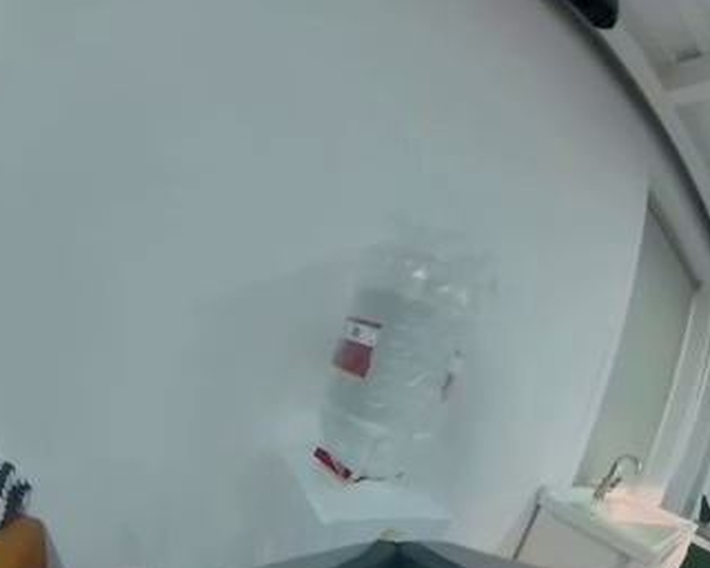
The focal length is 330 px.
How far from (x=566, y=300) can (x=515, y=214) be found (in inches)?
15.25

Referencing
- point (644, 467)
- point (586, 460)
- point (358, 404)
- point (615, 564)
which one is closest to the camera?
point (358, 404)

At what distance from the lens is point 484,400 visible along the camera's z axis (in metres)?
0.92

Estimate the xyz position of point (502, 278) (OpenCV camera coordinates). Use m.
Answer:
(0.441, -0.031, 0.969)

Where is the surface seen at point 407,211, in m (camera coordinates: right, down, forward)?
(0.129, -0.185, 0.864)

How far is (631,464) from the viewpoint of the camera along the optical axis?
3.650ft

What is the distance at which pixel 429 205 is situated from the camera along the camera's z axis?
2.918 feet

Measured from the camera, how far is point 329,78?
81.8 cm

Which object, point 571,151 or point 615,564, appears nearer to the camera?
point 615,564

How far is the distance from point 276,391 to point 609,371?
1.41m

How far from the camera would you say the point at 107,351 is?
2.006 feet

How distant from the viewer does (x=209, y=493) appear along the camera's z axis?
0.64 m

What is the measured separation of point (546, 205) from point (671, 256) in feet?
6.03

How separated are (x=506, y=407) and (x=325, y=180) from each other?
852 mm

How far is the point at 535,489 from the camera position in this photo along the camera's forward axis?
101.7cm

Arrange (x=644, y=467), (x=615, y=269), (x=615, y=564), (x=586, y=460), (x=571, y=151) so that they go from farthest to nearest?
(x=644, y=467) → (x=586, y=460) → (x=615, y=269) → (x=571, y=151) → (x=615, y=564)

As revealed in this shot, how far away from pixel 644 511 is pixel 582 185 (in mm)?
1688

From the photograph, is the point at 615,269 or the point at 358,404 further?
the point at 615,269

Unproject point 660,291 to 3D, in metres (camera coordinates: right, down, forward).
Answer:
(2.064, -0.079, 1.803)

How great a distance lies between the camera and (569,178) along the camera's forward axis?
1126mm

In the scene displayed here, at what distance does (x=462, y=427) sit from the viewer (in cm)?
88.8

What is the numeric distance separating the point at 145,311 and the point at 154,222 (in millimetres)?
179

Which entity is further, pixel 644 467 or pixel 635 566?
pixel 644 467
